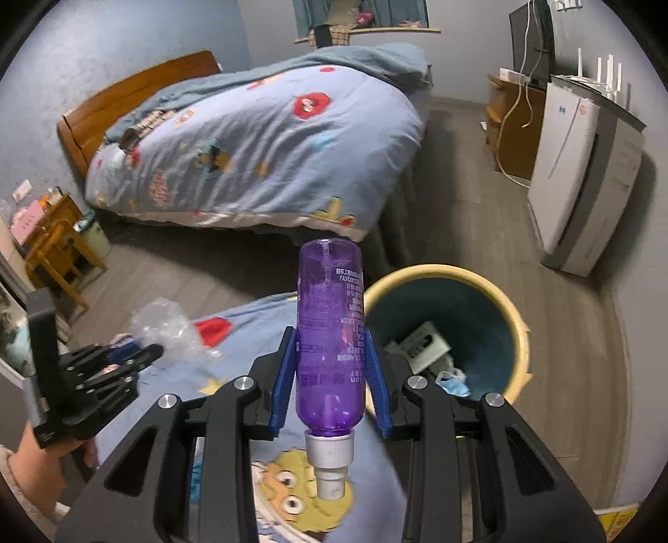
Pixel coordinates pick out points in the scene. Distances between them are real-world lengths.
<question>Distance from the point at 125,393 to the point at 316,386? Reply in plain English.</question>
<answer>The direct distance between the point at 316,386 and the point at 125,393 works out to 7 inches.</answer>
<question>Distance from the bag seen at 167,330 to the bed seen at 258,154? Reply in plain English.</question>
<answer>The direct distance between the bed seen at 258,154 and the bag seen at 167,330 works out to 17 inches.</answer>
<question>Distance from the point at 403,203 to the purple spray bottle seen at 330,330? Reply in plain English.</question>
<answer>The direct distance between the purple spray bottle seen at 330,330 and the point at 403,203 works out to 24 inches.</answer>
<question>Distance from the point at 299,304 to the yellow-rimmed bin seen at 519,333? Reply in plain English.</question>
<answer>The direct distance between the yellow-rimmed bin seen at 519,333 and the point at 299,304 works out to 13 inches.</answer>
<question>Distance from the point at 347,427 to the point at 411,118? Reply in plain English.</question>
<answer>The direct distance between the point at 411,118 and the point at 347,427 works out to 18 inches.</answer>
